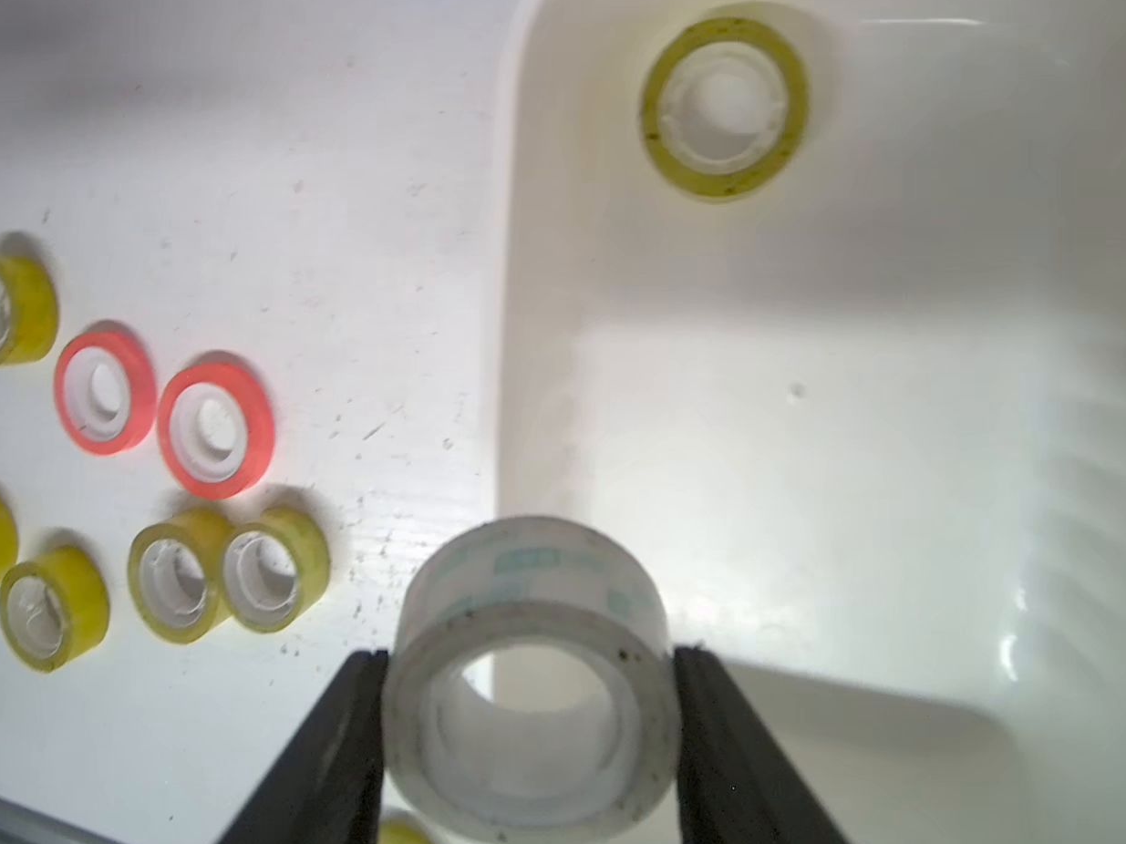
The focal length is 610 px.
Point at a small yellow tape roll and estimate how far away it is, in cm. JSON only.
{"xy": [51, 592], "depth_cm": 28.6}
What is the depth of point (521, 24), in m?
0.148
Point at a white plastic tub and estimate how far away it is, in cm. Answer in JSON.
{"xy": [938, 402], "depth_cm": 18.5}
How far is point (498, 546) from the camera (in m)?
0.088
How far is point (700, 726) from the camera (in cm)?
7.9
